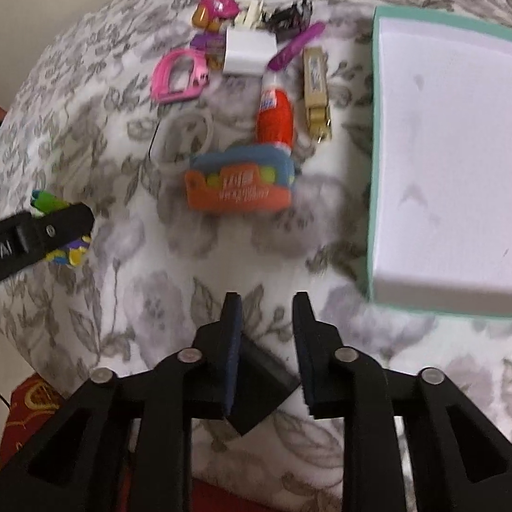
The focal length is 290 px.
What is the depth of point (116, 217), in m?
0.230
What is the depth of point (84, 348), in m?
0.207
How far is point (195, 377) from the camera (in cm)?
7.3
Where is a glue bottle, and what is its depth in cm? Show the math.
Location: (274, 128)
Endpoints: (258, 110), (293, 113)
Size in the image = √((293 − 258)² + (113 − 110)²) = 35 px
Physical size ≈ 2.4 cm
Depth = focal length × physical size ÷ size in the image = 290 × 2.4 ÷ 35 = 19.9 cm
